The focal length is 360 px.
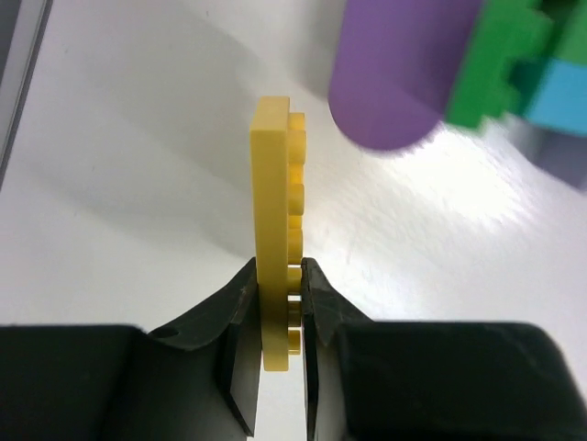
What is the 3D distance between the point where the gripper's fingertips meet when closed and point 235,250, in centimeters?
4.3

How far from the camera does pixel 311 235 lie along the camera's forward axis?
0.178 metres

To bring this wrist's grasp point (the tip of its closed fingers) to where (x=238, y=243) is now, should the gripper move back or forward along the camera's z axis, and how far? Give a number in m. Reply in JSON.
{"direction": "forward", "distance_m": 0.033}

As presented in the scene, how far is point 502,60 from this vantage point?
84 millimetres

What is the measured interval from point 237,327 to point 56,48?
145 mm

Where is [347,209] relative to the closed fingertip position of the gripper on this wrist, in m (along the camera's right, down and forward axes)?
(0.030, -0.024, 0.021)

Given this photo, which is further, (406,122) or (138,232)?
(138,232)

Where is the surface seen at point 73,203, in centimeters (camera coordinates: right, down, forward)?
(-11.1, -1.1, 17.8)

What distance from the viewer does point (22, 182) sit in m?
0.174

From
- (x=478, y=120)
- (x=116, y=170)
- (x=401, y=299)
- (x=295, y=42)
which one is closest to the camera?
(x=478, y=120)

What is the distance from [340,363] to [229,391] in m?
0.042

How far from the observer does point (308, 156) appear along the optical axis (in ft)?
0.526

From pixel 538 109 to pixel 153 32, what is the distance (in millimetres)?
144

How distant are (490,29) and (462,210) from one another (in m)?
0.099

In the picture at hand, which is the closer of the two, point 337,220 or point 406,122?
point 406,122

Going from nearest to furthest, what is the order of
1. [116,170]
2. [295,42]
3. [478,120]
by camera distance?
1. [478,120]
2. [295,42]
3. [116,170]

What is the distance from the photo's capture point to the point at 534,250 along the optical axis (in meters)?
0.175

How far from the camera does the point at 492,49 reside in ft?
0.277

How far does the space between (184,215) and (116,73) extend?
0.068 m

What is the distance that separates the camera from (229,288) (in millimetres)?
106

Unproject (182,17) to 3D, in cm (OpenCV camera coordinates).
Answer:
(-4.5, -8.1, 13.9)

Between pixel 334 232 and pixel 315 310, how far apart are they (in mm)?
90

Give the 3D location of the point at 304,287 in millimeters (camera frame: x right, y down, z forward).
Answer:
(2, 19, 110)

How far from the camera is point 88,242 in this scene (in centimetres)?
18.7

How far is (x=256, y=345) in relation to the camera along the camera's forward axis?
4.18 inches

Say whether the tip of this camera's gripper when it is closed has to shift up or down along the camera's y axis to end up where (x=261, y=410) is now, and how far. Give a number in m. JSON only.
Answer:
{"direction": "down", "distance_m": 0.108}

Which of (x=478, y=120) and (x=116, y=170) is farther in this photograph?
(x=116, y=170)
